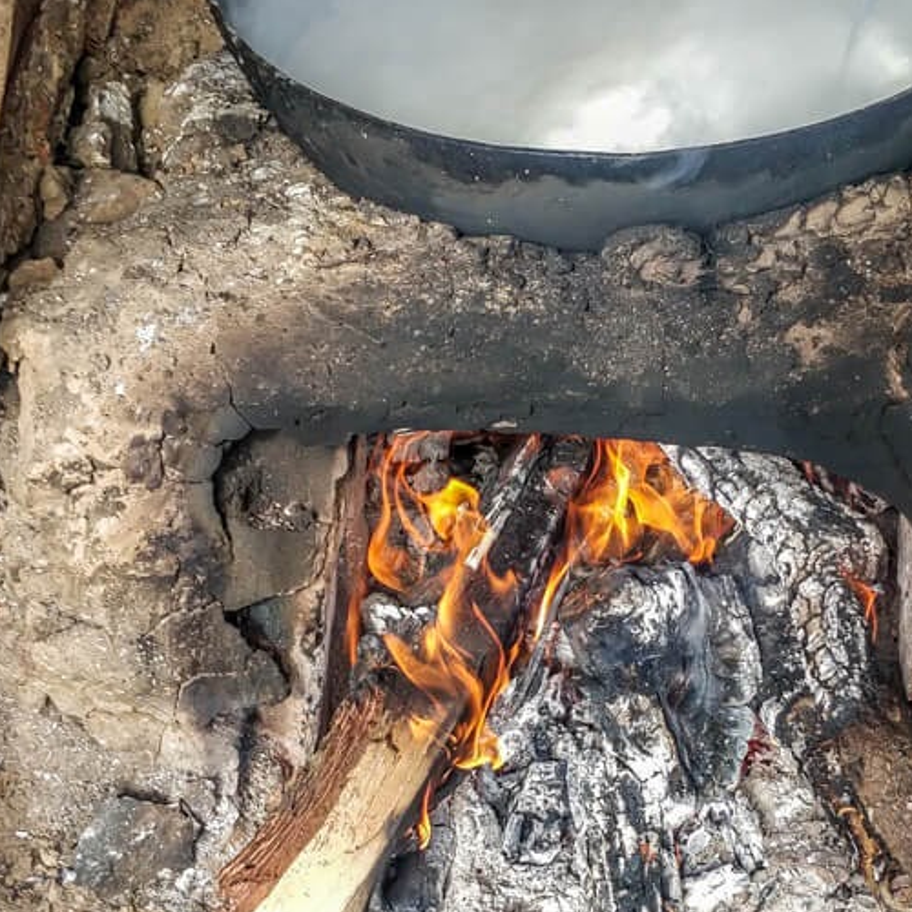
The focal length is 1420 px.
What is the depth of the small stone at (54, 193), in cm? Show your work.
Endpoints: (53, 165), (53, 220)
Physical size ≈ 8.8 cm
Apparent size = 220 - 165 = 55 px
Depth = focal length * physical size / apparent size = 1420 * 8.8 / 55 = 227.2 cm
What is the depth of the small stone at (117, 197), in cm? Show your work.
Endpoints: (74, 196), (159, 196)
Physical size ≈ 13.5 cm
Apparent size = 159 - 74 = 85 px
Depth = focal length * physical size / apparent size = 1420 * 13.5 / 85 = 225.5 cm
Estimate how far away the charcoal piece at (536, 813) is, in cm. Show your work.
Endpoints: (540, 761), (535, 867)
Physical size ≈ 16.8 cm
Apparent size = sqrt((540 - 535)^2 + (867 - 761)^2) = 106 px
Depth = focal length * physical size / apparent size = 1420 * 16.8 / 106 = 225.1 cm
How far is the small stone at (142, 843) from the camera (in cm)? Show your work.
Endpoints: (75, 845), (196, 845)
Physical size ≈ 19.2 cm
Apparent size = 196 - 75 = 121 px
Depth = focal length * physical size / apparent size = 1420 * 19.2 / 121 = 225.3 cm
